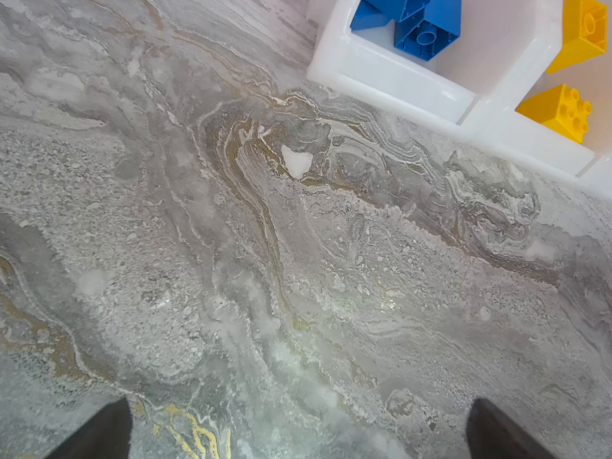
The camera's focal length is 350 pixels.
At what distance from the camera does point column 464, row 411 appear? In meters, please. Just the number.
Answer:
0.250
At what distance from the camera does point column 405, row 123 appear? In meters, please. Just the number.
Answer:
0.254
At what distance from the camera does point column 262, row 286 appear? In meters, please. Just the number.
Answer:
0.201
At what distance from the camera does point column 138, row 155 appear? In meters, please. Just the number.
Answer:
0.181
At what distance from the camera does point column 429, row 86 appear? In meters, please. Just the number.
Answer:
0.208
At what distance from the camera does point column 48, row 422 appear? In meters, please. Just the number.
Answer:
0.156
